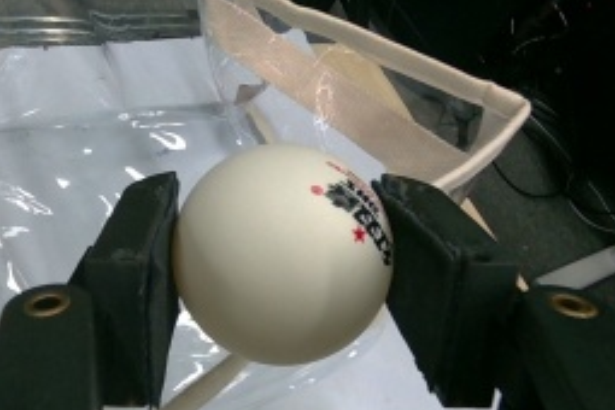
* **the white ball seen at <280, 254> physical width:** 4 cm.
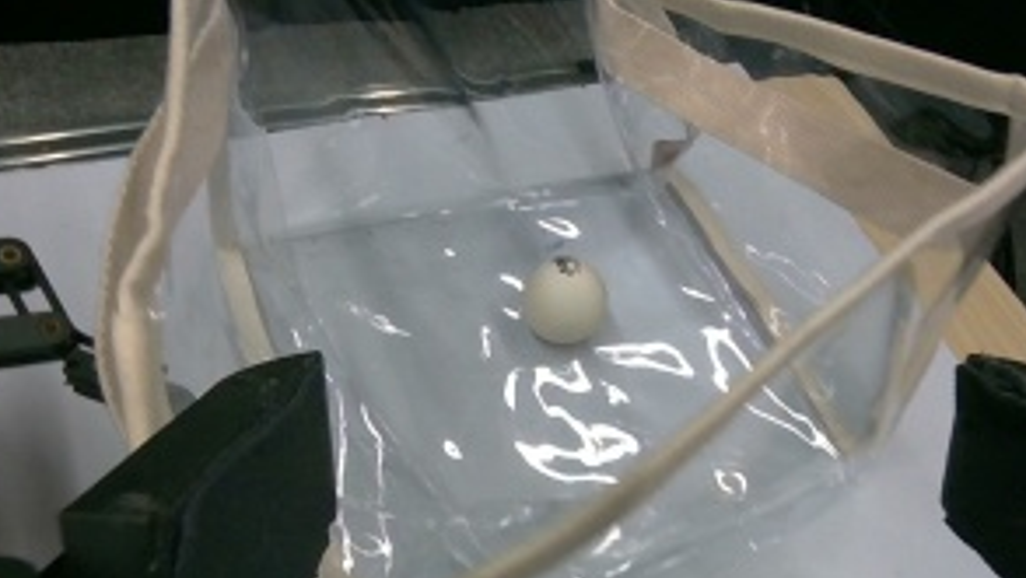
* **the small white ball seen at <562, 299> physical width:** 4 cm.
